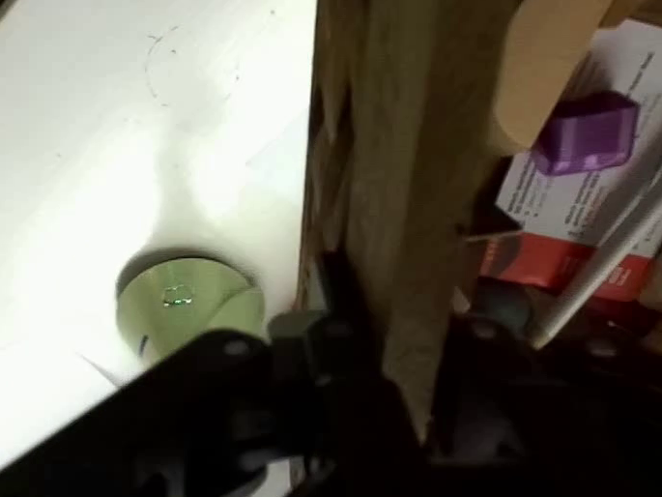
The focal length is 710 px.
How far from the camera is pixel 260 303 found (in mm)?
694

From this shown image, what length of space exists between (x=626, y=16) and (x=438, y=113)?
0.129m

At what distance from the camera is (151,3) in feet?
1.673

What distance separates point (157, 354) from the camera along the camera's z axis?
1.976 ft

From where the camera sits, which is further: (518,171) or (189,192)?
(189,192)

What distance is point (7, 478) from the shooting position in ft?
0.283

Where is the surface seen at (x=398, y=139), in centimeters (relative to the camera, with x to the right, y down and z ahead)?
(1.0, -1.7, 11.3)

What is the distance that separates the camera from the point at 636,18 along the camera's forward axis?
0.212 m

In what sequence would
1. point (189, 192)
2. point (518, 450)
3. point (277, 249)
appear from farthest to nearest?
1. point (277, 249)
2. point (189, 192)
3. point (518, 450)

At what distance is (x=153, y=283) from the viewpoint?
24.65 inches

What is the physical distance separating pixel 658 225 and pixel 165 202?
17.36 inches

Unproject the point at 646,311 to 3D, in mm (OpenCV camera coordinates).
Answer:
(111, 22, 271)

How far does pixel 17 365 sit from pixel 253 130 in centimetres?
34.6

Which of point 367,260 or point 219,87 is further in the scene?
point 219,87

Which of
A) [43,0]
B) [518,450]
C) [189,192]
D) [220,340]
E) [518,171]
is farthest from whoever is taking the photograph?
[189,192]

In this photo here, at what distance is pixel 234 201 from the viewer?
63.2 cm

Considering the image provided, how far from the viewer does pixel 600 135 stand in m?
0.218

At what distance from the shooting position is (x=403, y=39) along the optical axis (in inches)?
4.23

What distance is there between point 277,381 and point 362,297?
2.8cm

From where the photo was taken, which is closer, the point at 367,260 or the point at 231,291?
the point at 367,260

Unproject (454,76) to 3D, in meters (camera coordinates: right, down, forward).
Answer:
(0.016, -0.023, 0.098)

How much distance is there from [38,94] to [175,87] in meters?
0.108

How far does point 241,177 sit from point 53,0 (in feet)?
0.698
